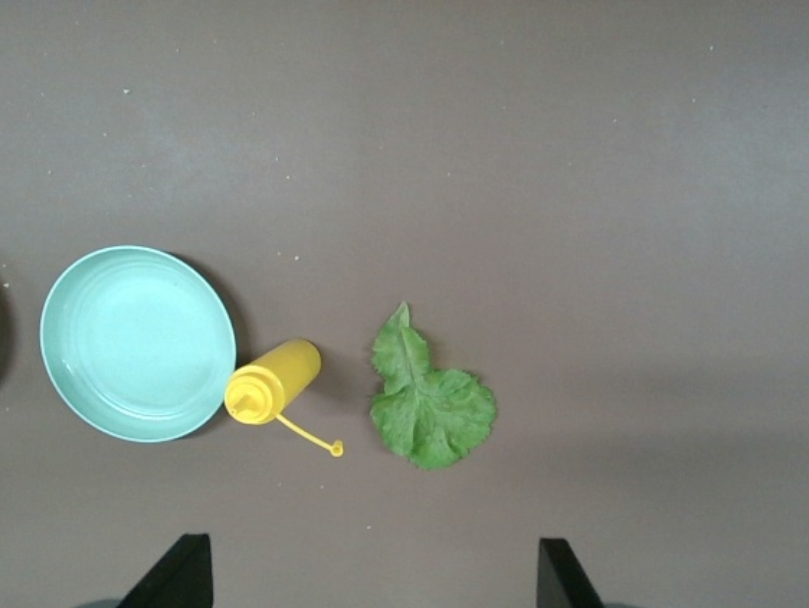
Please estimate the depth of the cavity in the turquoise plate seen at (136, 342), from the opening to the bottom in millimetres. 19
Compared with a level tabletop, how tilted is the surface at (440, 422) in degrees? 5
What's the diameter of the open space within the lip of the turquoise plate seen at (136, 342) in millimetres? 186
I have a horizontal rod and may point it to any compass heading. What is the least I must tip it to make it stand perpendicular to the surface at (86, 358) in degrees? 77
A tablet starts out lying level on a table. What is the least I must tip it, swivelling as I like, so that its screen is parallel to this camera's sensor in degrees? 8
